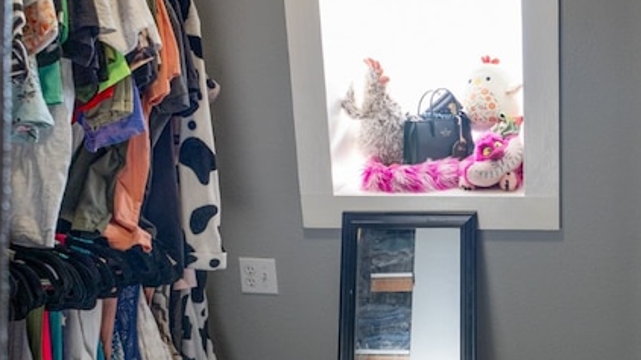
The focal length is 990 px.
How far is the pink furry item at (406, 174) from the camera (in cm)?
296.7
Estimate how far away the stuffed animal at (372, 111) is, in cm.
297.7
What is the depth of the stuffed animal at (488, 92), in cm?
293.6
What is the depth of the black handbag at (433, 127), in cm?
297.3
